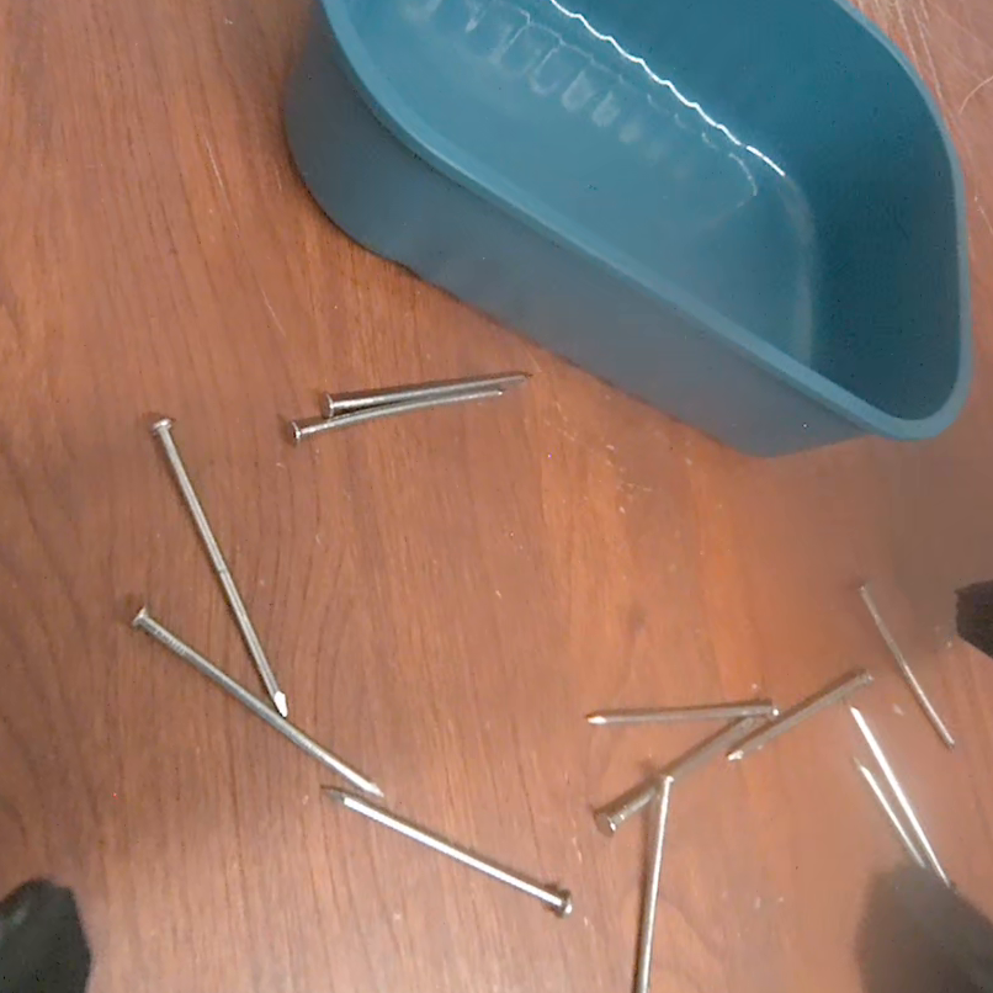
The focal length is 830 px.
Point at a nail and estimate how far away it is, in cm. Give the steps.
Pixel: (159, 425)
Edge pixels: (158, 418), (282, 716)
Size in the image = √((282 − 158)² + (716 − 418)²) = 323 px
Physical size ≈ 7.6 cm
Depth = focal length × physical size ÷ size in the image = 830 × 7.6 ÷ 323 = 19.5 cm
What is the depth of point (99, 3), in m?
0.24
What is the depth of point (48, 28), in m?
0.23
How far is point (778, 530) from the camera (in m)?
0.31
